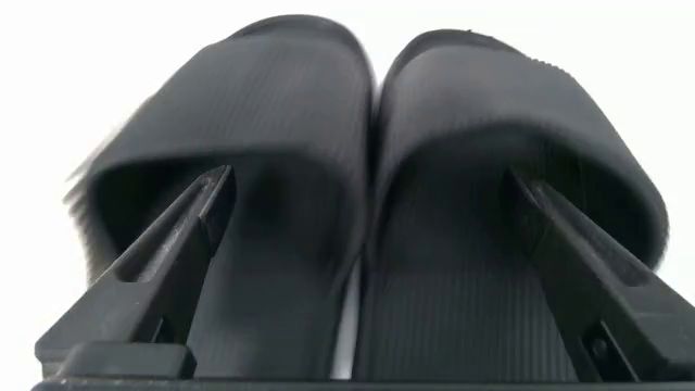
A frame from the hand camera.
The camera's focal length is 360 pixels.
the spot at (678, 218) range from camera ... 18 centimeters
